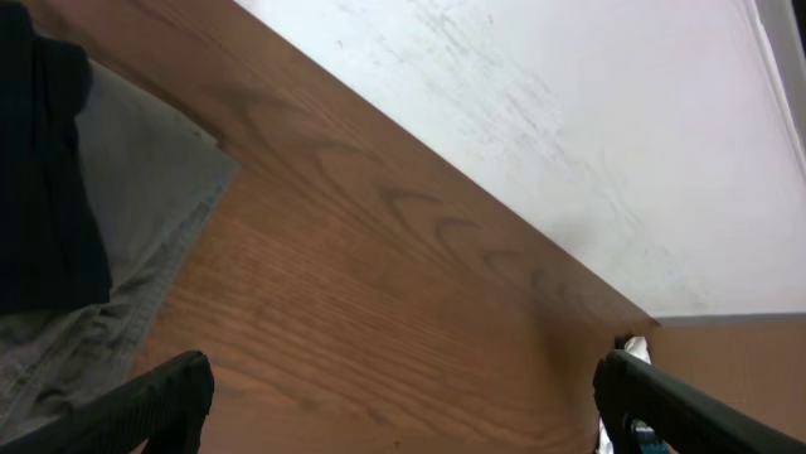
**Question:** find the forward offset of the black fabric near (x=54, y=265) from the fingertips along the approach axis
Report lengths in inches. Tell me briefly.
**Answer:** 4.9 inches or so.

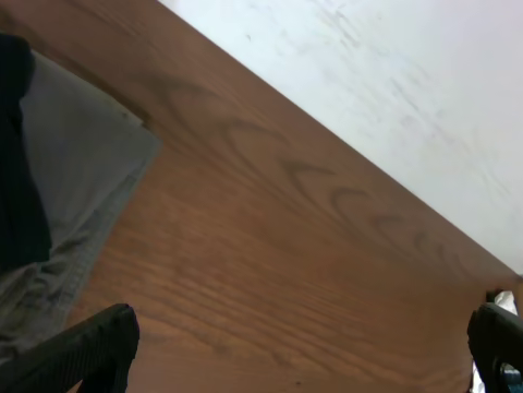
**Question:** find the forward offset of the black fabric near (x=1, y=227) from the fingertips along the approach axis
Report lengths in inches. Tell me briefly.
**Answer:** 4.9 inches or so.

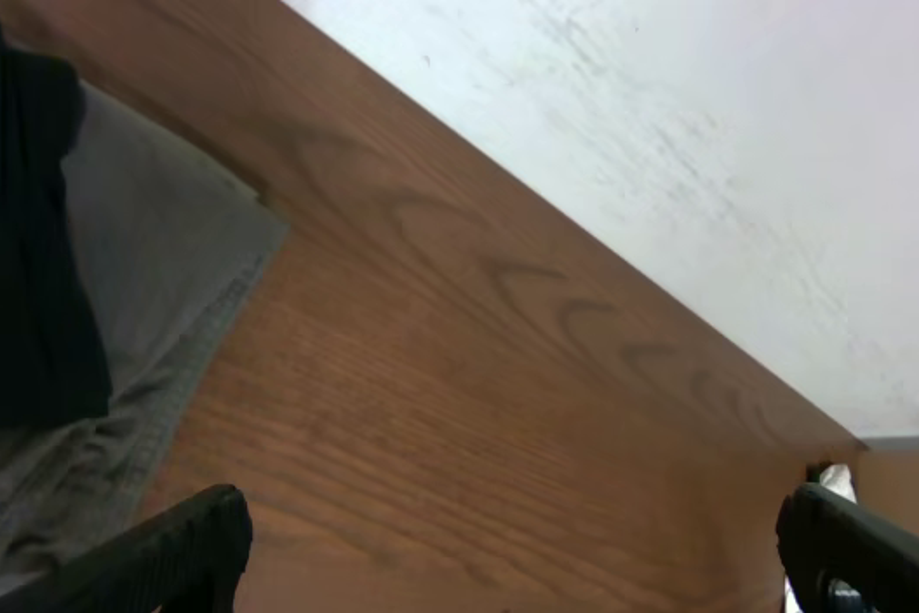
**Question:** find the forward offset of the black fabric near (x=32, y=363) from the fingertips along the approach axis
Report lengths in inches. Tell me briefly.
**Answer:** 4.9 inches or so.

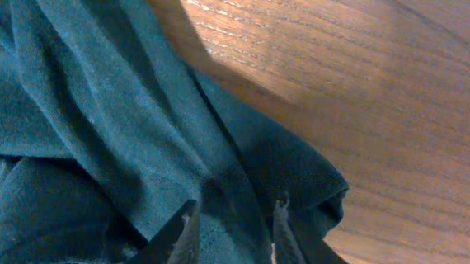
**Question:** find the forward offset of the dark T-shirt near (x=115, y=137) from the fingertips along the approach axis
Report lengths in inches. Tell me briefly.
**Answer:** 0.6 inches or so.

